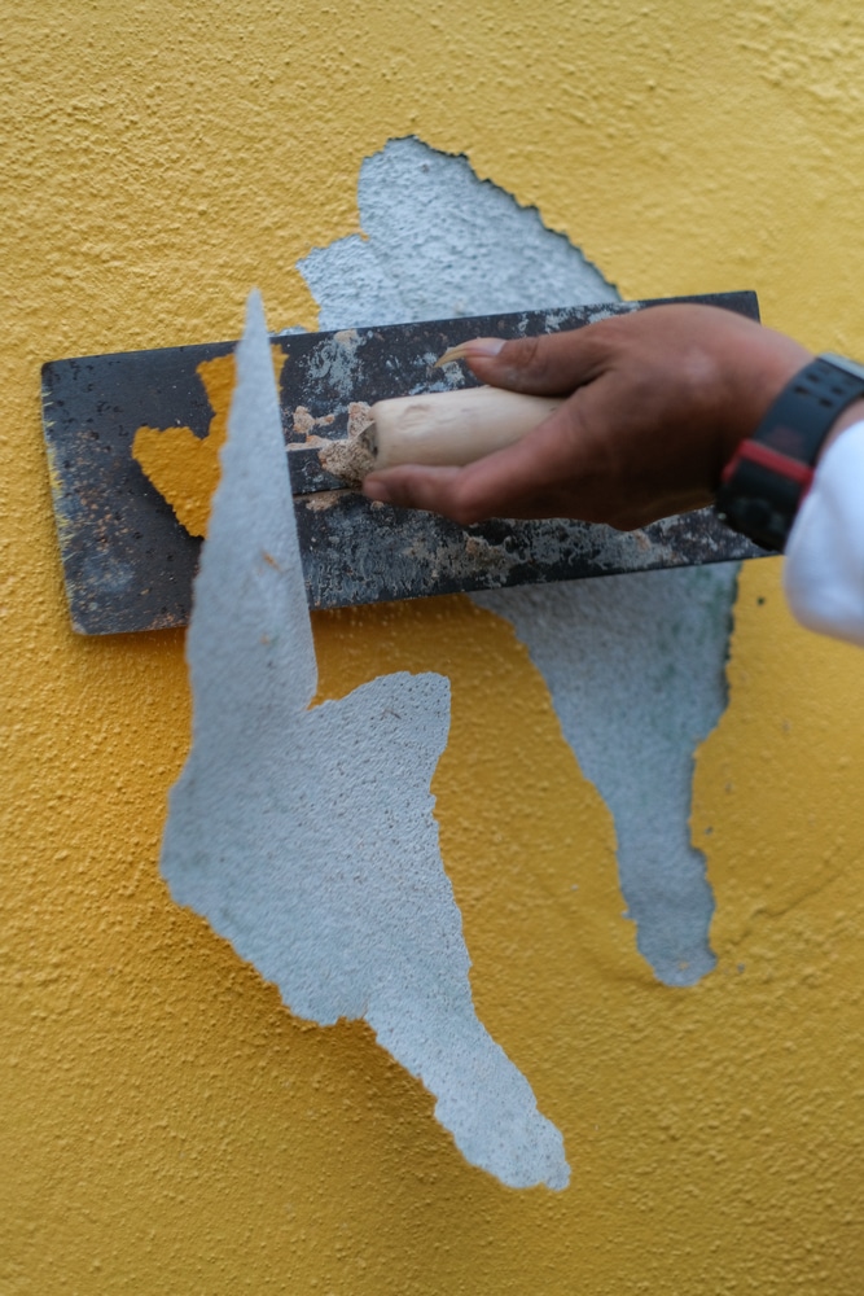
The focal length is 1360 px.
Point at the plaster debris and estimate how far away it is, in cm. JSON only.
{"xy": [330, 814], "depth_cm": 53.5}
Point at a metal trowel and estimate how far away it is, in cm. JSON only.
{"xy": [333, 516], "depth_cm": 53.0}
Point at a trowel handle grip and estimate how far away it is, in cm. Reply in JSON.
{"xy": [451, 424], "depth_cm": 48.5}
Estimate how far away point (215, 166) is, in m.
0.545
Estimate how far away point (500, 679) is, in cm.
56.3
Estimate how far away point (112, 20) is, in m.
0.536
